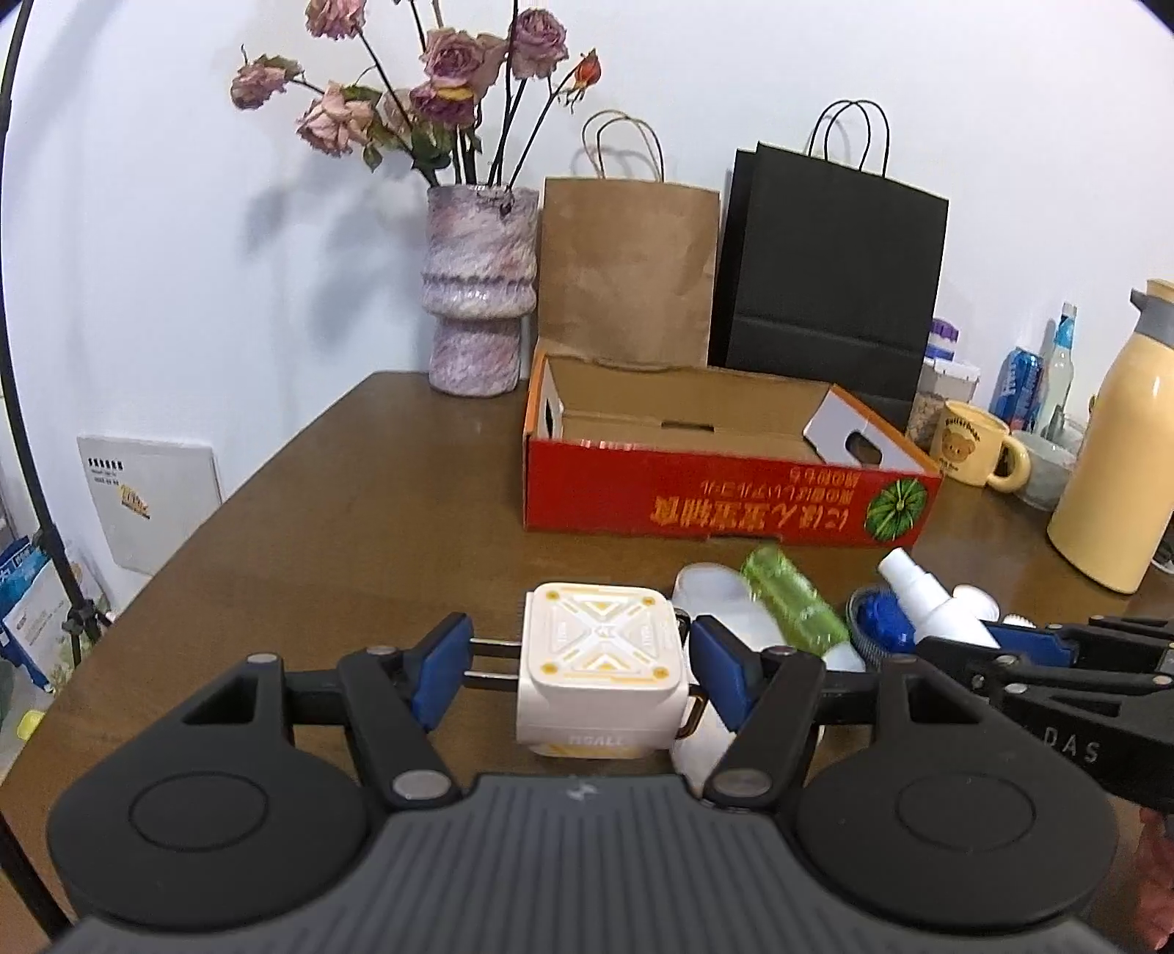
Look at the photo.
Which is safer from a crop that removes the top part of the photo, the white cube charger or the yellow mug?
A. the yellow mug
B. the white cube charger
B. the white cube charger

Where would you grab the yellow mug, its left or right side, to pull it in toward the middle of the image?
A. left
B. right
A. left

In a pixel editor, which arrow, right or left, would you hold to drag a marker placed on the yellow mug over to the green spray bottle near (792, 602)?
A. left
B. right
A. left

Rotating the image by a half turn, which half holds the green spray bottle near (792, 602), left or right?
A. right
B. left
B. left

